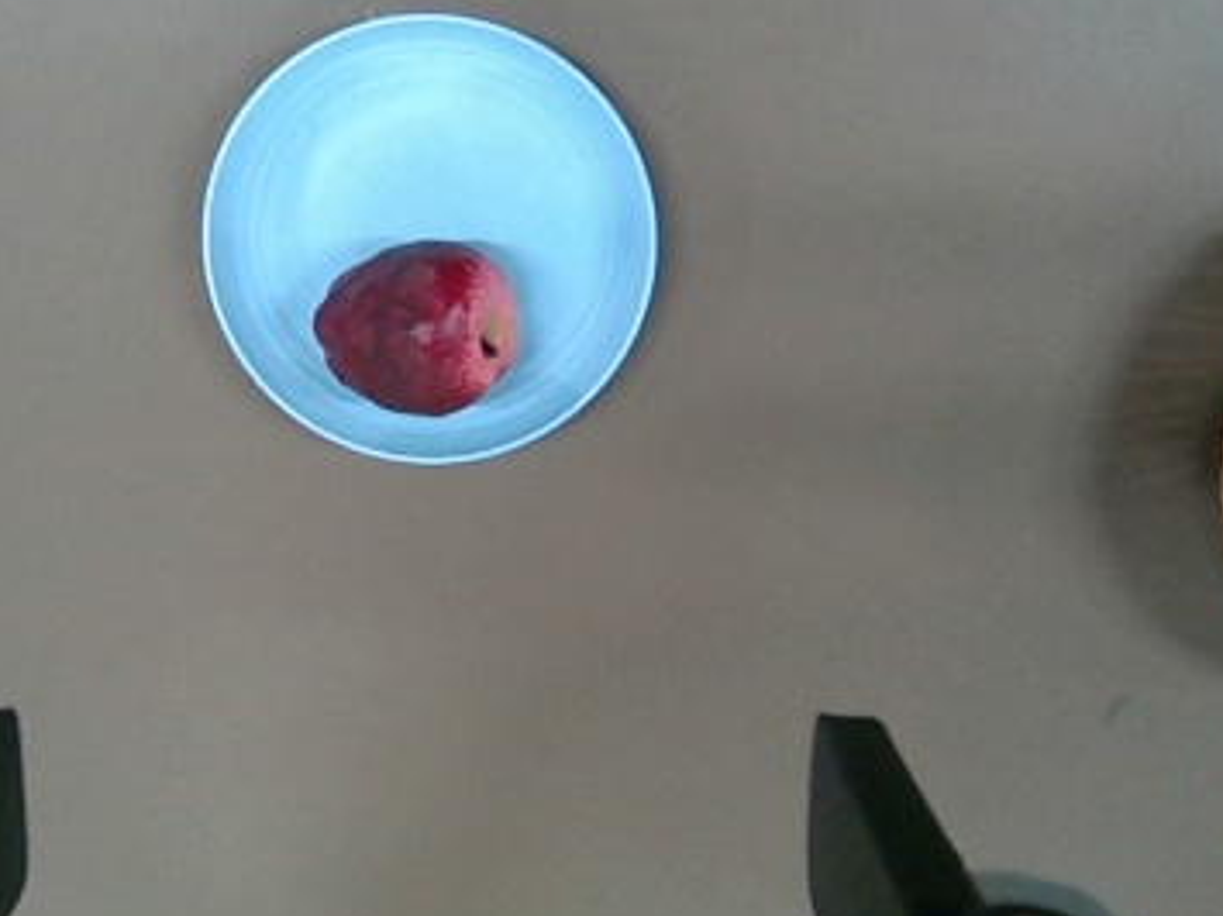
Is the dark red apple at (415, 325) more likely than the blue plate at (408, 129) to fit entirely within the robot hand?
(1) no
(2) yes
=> (2)
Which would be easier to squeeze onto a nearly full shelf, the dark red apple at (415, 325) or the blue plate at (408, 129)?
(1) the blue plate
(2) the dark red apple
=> (2)
